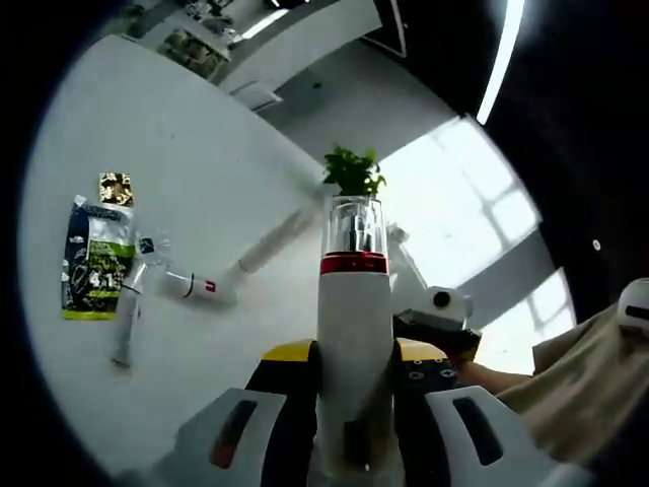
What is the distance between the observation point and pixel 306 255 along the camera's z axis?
622mm

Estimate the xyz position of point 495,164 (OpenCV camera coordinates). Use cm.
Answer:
(179.1, -101.7, 198.7)

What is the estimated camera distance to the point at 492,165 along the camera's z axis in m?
2.004

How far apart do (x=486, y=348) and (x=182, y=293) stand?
2866 mm

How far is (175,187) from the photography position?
290mm

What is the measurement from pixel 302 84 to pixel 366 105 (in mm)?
1150

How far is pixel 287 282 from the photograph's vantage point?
1.534 ft

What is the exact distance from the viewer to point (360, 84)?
7.729 feet

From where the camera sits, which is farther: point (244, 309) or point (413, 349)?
point (244, 309)

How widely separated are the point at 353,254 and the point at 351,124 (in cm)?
283.7

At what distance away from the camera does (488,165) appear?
2.022m

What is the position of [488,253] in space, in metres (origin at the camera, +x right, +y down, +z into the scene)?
(1.613, 0.043, 2.069)

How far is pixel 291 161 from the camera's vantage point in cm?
103.0

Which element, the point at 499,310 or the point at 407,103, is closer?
the point at 499,310

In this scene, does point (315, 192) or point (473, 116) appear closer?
point (315, 192)

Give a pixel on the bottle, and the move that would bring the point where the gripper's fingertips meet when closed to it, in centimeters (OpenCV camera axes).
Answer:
[354,304], offset (0.6, -2.6, -3.1)

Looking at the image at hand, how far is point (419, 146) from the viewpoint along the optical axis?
2262 millimetres

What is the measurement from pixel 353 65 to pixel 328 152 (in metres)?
1.589
